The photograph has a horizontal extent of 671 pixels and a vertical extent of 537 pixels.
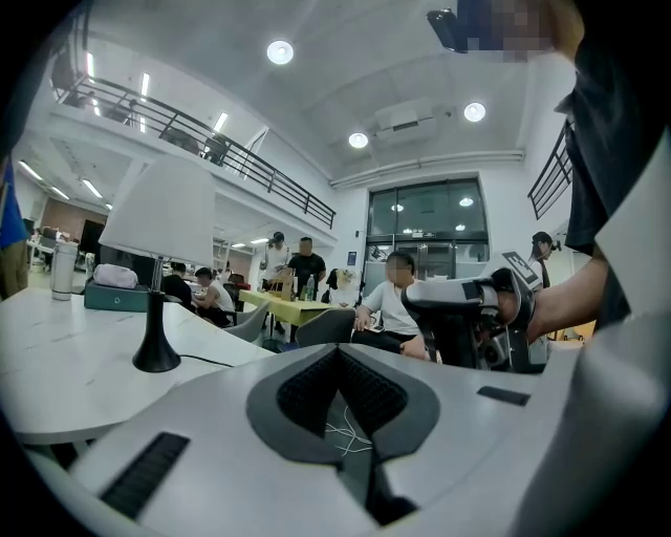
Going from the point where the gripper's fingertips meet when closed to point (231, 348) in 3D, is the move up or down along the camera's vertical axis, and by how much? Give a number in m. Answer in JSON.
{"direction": "down", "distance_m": 0.140}

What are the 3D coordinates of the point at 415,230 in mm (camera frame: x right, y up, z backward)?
(2366, 1137, -4364)

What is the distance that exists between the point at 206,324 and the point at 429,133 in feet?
18.37

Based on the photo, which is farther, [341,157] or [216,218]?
[341,157]

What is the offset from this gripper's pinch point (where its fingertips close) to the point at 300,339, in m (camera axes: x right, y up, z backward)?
(-0.212, -0.354, -0.748)

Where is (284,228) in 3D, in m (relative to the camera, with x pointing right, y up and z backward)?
(-1.415, 1.116, -4.205)

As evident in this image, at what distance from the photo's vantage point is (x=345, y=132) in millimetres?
4081

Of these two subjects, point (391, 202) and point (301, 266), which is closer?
point (301, 266)

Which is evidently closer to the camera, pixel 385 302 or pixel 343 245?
pixel 385 302

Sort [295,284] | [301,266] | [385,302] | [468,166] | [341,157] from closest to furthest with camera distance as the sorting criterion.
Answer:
[385,302]
[295,284]
[301,266]
[468,166]
[341,157]

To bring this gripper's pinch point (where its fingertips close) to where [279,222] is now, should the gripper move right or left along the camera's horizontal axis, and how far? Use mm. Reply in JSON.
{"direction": "left", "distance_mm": 1421}

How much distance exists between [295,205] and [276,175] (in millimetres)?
949

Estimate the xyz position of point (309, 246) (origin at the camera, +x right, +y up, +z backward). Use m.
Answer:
(-0.368, 0.303, -2.210)

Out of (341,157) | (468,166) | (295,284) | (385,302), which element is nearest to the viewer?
(385,302)

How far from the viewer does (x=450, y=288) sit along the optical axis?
0.449ft

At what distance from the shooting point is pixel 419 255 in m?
4.19

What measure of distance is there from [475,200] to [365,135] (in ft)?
11.86

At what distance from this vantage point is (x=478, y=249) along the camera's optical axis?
337.9 cm

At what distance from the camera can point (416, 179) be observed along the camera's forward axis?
429.8 centimetres

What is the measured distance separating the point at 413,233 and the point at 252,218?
443.6 centimetres

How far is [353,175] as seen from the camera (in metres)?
4.91

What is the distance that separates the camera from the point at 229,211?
10.829ft

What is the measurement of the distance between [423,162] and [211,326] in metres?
5.57

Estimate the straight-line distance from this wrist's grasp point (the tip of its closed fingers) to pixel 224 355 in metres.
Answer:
0.33

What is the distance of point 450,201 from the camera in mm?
3925

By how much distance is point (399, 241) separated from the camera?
4516 mm

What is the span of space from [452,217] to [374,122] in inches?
138.82
